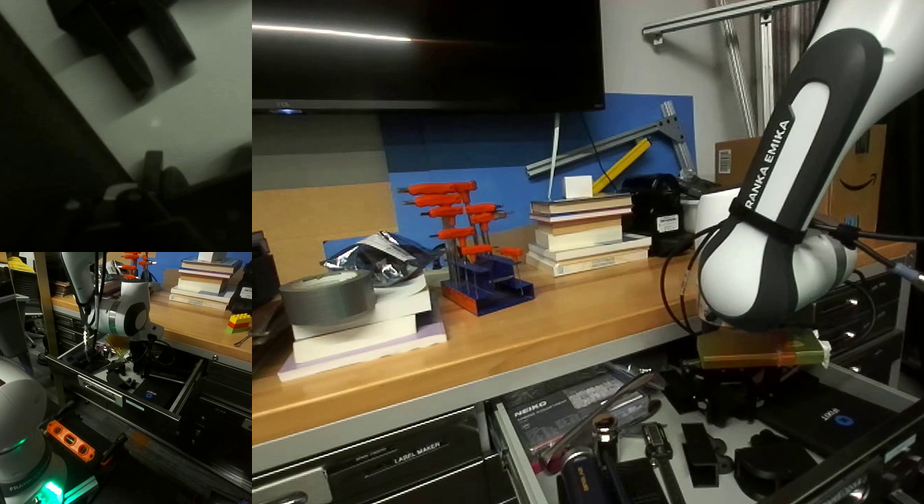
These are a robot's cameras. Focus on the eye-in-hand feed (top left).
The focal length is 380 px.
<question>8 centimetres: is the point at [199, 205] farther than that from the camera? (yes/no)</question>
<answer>yes</answer>
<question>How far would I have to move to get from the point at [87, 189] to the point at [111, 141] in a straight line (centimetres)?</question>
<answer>2.6 centimetres</answer>
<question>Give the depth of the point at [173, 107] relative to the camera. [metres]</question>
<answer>0.171 metres</answer>
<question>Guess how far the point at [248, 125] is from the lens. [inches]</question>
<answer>6.7 inches</answer>
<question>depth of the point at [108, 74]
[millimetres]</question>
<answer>167 millimetres</answer>
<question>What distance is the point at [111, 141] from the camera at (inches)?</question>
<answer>7.1 inches</answer>
